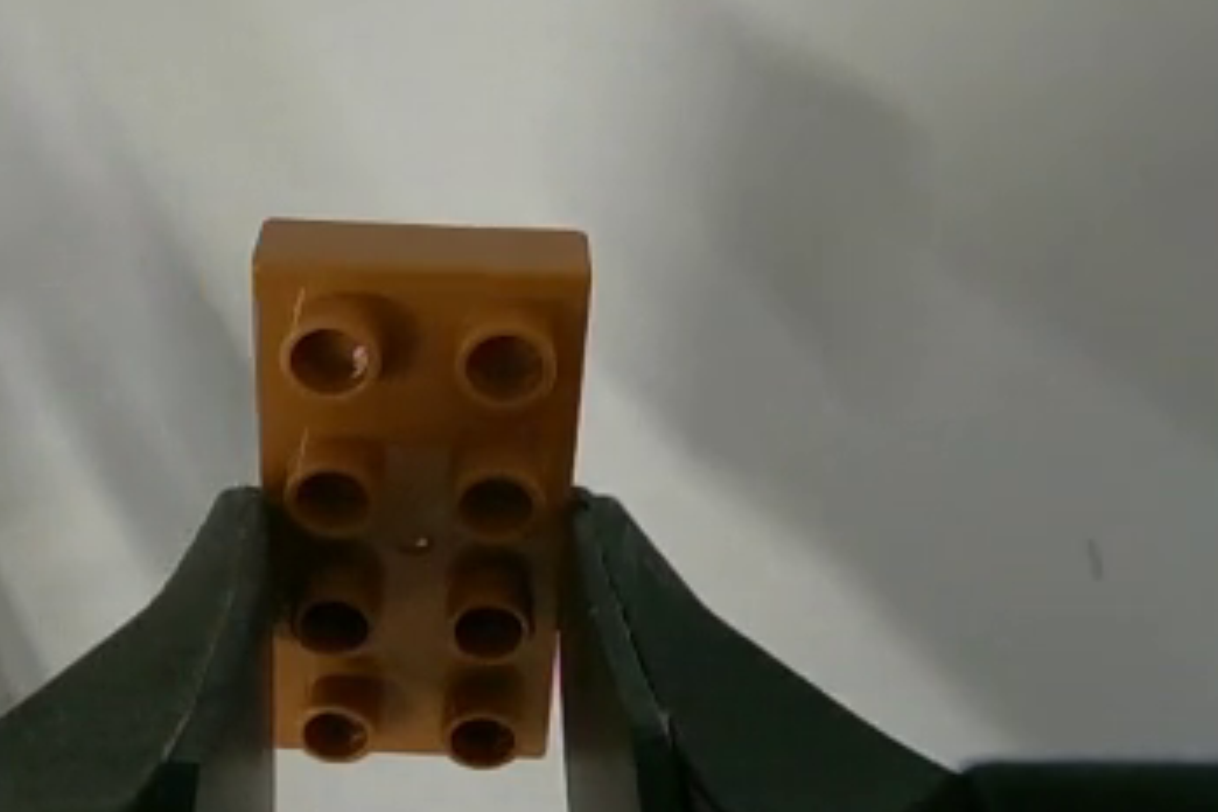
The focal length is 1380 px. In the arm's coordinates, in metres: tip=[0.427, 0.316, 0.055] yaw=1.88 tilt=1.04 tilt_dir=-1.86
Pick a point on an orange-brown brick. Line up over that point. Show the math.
Orange-brown brick: at (418, 351)
Where the gripper would land: (819, 383)
Error right in the image ≈ 0.011 m, after correcting for the viewing angle (in raw pixels, the point is left of the landing spot)
Error up in the image ≈ 0.024 m
Image right, in the arm's axes = (cos(yaw), sin(yaw)) = (cos(1.88), sin(1.88)) = (-0.304, 0.953)
Image up, in the arm's axes = (-sin(yaw), cos(yaw)) = (-0.953, -0.304)
Move = error right × image right + error up × image up = 0.011 × (-0.304, 0.953) + 0.024 × (-0.953, -0.304) = (-0.026, 0.003) m
Goal = tip + move = (0.427, 0.316) + (-0.026, 0.003) = (0.401, 0.319) m
Distance to move = √((-0.026)² + 0.003²) = 0.026 m
Already lined up (within 0.02 m)? 0.026 ≥ 0.02, so no
